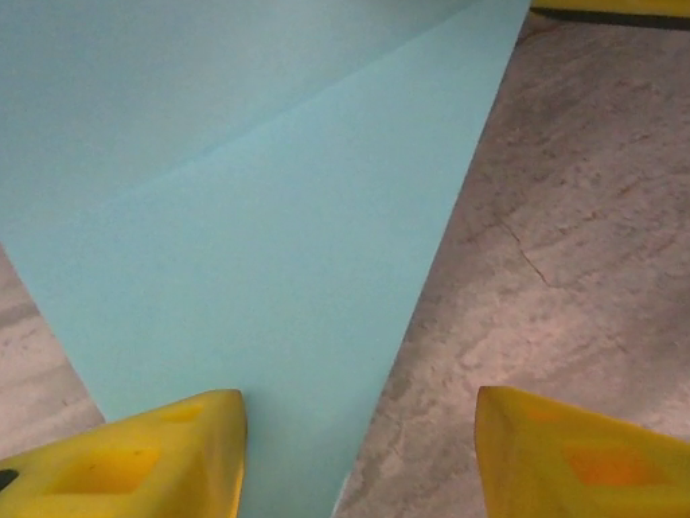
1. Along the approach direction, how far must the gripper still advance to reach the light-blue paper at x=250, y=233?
0.013 m.
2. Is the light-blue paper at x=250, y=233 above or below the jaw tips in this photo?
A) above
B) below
A
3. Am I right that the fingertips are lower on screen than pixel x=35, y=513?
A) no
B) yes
A
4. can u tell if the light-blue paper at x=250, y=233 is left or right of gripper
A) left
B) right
A
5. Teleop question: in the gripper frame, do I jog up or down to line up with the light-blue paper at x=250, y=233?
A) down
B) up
B
